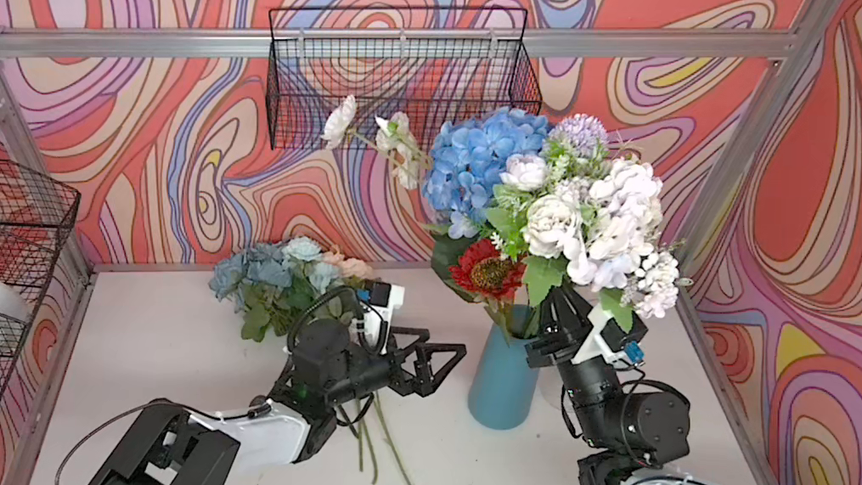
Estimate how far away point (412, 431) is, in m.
1.002
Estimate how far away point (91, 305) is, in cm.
117.4
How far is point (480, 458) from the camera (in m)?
0.971
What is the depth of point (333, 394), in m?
0.782
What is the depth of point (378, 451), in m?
0.974
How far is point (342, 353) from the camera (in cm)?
73.2
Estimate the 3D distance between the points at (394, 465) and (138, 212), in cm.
67.8
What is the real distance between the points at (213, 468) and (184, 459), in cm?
2.8
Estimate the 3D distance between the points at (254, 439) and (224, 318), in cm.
52.4
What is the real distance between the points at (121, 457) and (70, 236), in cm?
50.6
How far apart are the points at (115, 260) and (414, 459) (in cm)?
73.2
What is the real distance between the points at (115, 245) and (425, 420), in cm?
70.3
